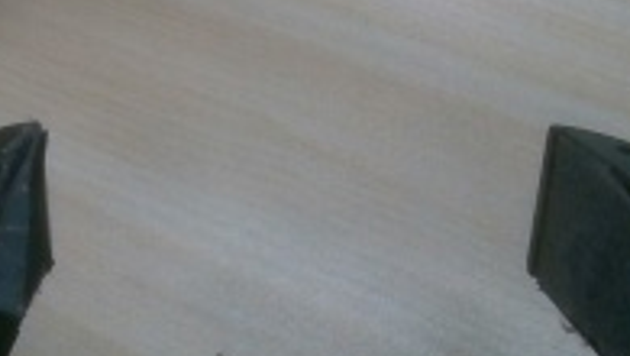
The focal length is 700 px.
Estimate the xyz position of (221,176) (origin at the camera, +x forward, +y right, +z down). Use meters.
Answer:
(0.138, -0.019, 0.000)

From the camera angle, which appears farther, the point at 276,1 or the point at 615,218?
the point at 276,1

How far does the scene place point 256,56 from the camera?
0.152 m

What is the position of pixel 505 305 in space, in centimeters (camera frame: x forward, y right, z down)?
(13.0, 3.3, 2.2)

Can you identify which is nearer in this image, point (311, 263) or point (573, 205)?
point (573, 205)

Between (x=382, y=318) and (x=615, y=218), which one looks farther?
(x=382, y=318)

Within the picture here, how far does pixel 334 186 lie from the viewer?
0.138 metres

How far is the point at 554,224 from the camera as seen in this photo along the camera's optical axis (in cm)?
9.6

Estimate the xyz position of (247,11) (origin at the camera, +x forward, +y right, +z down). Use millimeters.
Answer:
(157, -16, -38)

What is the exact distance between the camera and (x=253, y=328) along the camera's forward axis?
4.92 inches

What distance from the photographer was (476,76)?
152 millimetres

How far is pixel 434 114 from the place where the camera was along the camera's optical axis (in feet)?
0.483

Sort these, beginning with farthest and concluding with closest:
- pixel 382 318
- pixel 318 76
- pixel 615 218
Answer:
pixel 318 76, pixel 382 318, pixel 615 218

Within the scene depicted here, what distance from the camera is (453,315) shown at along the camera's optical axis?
0.421ft

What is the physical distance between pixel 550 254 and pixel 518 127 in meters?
0.054

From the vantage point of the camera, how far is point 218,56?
0.151 metres

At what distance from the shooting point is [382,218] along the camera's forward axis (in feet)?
0.446

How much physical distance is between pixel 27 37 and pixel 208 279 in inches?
2.83

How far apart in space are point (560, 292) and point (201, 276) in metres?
0.061

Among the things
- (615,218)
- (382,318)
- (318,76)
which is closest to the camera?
(615,218)

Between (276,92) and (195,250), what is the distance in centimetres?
3.9

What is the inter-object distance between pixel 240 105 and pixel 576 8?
0.257 feet

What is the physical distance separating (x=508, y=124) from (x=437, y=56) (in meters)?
0.021
